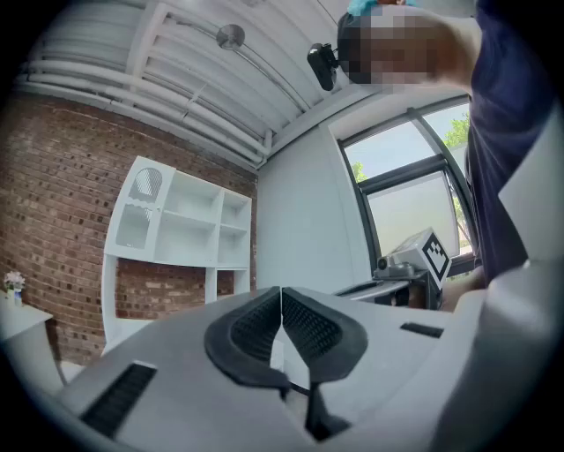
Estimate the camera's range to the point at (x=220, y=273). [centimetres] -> 115.3
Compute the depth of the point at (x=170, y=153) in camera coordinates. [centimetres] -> 100.8
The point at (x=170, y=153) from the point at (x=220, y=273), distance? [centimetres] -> 129.6
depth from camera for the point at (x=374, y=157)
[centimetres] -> 113.3
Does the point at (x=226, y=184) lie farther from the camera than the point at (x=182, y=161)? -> Yes
